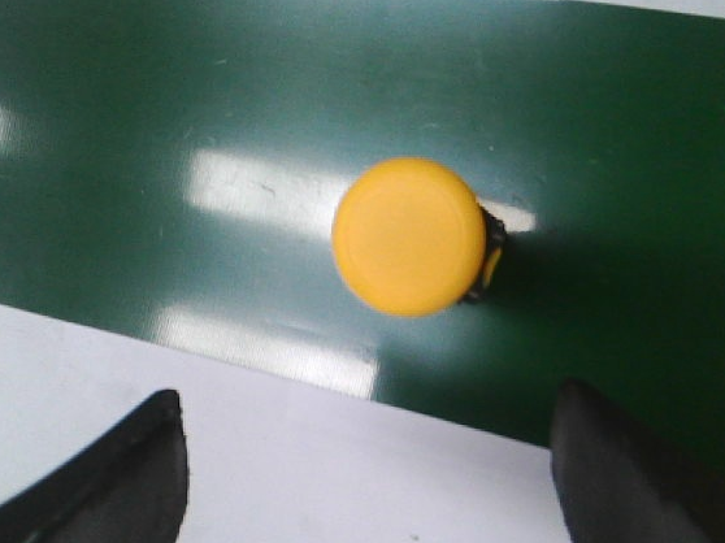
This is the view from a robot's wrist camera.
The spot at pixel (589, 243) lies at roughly 21.5 cm from the camera.
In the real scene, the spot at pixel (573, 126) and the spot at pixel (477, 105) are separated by 3.3 cm, point to point.
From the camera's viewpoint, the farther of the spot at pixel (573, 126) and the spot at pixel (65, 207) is the spot at pixel (65, 207).
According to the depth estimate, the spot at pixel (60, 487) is 8.2 cm from the camera.
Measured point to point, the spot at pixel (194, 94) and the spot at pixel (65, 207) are 7.1 cm apart.
